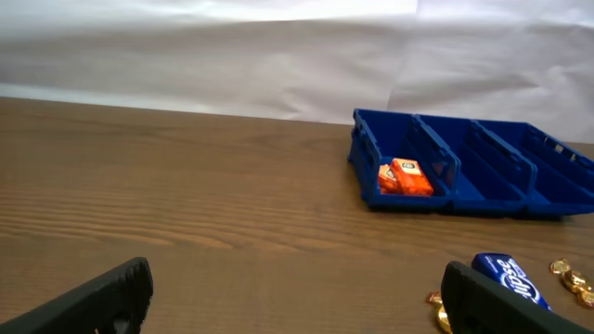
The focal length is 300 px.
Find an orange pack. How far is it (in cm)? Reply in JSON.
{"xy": [413, 182], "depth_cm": 38.1}
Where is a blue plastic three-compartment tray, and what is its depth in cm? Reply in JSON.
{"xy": [502, 171], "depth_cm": 40.7}
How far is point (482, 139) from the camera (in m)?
0.45
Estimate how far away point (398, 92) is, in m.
0.57
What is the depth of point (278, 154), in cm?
49.5
